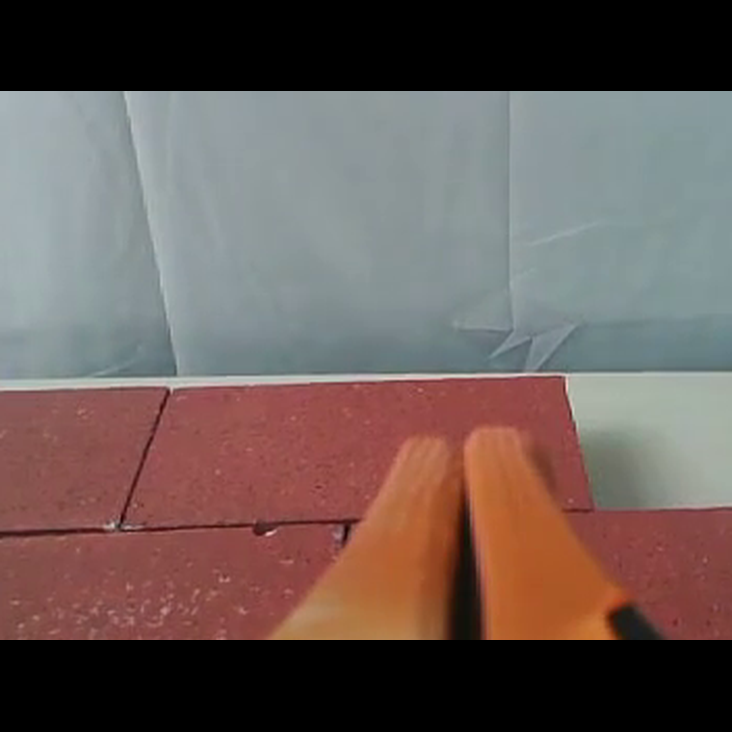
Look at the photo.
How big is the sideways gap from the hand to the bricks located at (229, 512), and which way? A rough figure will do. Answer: left by 12 centimeters
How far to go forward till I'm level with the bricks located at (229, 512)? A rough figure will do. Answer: roughly 34 centimeters
